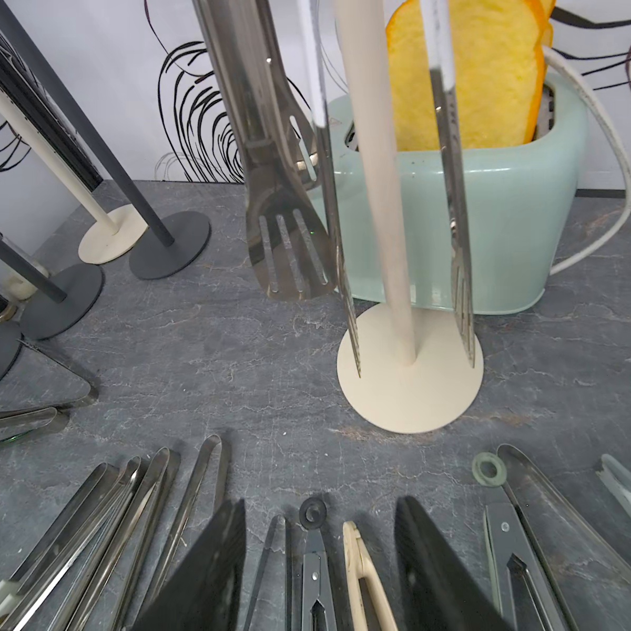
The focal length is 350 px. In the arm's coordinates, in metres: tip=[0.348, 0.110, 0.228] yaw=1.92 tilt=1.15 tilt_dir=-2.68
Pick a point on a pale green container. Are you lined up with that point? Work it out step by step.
Pale green container: at (519, 180)
Spot straight below the gripper: (392, 579)
Gap right in the picture ≈ 0.123 m
Gap up in the picture ≈ 0.195 m
Picture right, in the arm's axes = (cos(yaw), sin(yaw)) = (cos(1.92), sin(1.92)) = (-0.342, 0.940)
Picture up, in the arm's axes = (-sin(yaw), cos(yaw)) = (-0.940, -0.342)
Move = gap right · picture right + gap up · picture up = 0.123 · (-0.342, 0.940) + 0.195 · (-0.940, -0.342) = (-0.225, 0.049) m
New position = tip + move = (0.348, 0.110) + (-0.225, 0.049) = (0.123, 0.159) m
Length of the move = √((-0.225)² + 0.049²) = 0.230 m
Lined up (within 0.02 m)? 0.230 ≥ 0.02, so no
